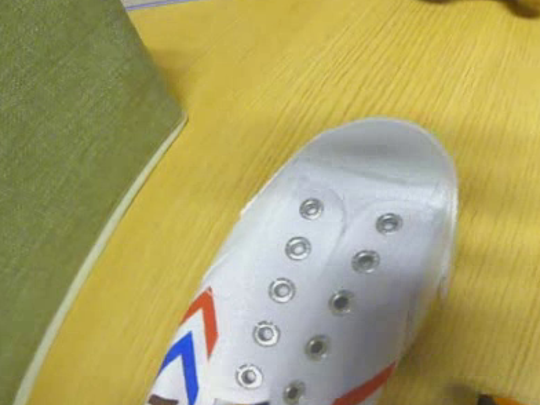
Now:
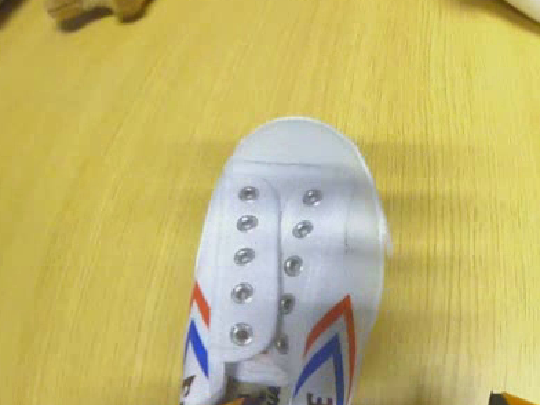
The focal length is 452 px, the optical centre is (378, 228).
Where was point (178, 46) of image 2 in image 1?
out of view
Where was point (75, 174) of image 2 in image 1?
out of view
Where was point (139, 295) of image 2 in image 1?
out of view
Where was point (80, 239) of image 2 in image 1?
out of view
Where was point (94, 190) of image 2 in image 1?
out of view
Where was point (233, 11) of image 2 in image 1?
out of view
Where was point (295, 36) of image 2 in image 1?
out of view
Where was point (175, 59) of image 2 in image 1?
out of view
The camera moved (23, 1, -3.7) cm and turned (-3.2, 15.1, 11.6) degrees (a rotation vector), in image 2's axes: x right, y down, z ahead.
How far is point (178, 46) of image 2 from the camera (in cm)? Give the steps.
In image 1: out of view, so can't triangulate
Depth ≈ 32.0 cm
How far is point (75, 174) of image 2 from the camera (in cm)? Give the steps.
In image 1: out of view, so can't triangulate
Depth ≈ 26.2 cm
